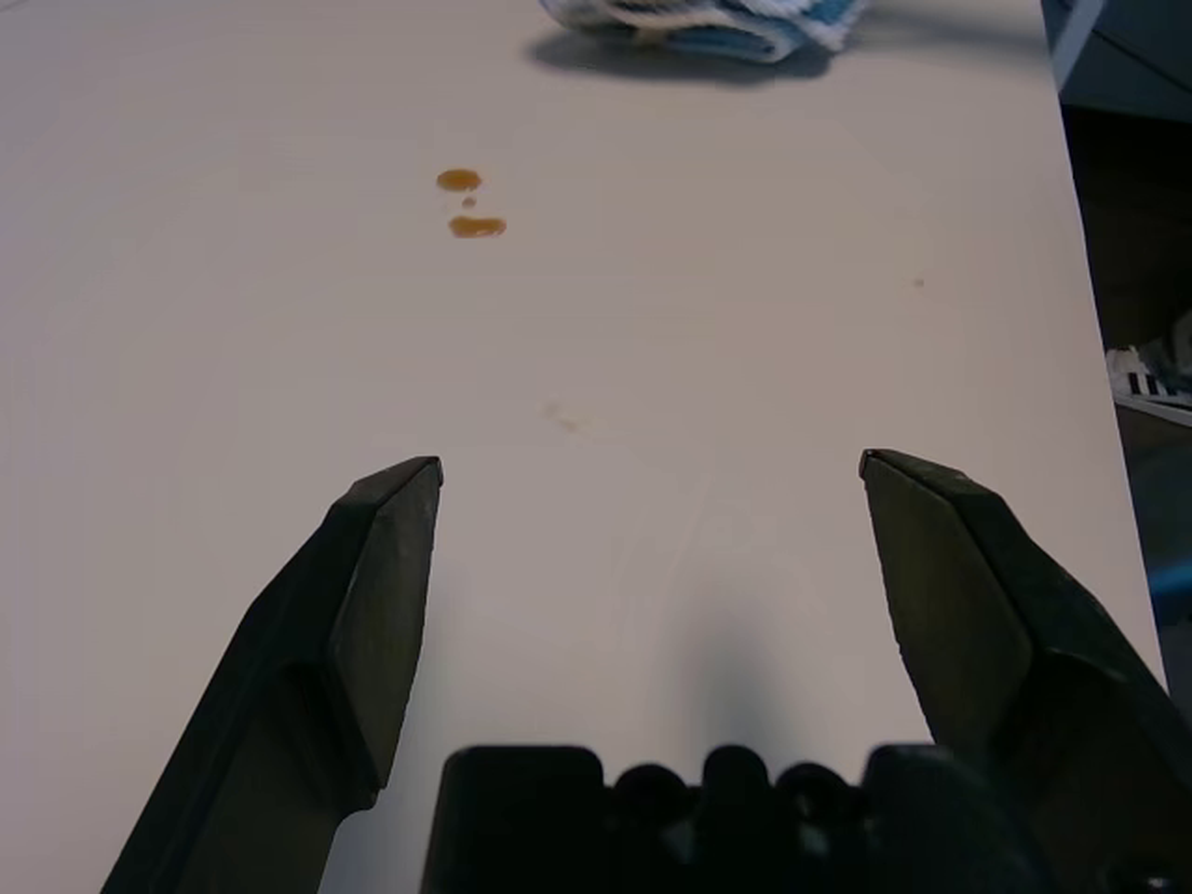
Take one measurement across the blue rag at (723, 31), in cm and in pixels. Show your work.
Physical size ≈ 14.9 cm
Edges: (578, 31), (848, 31)
Apparent size = 848 - 578 = 270 px
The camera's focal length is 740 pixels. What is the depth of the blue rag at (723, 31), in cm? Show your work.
Distance = focal length · physical size / apparent size = 740 · 14.9 / 270 = 40.8 cm
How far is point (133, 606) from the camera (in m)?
0.18
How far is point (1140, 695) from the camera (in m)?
0.07
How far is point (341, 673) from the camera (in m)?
0.08
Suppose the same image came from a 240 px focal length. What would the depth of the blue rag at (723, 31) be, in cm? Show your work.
Distance = focal length · physical size / apparent size = 240 · 14.9 / 270 = 13.2 cm
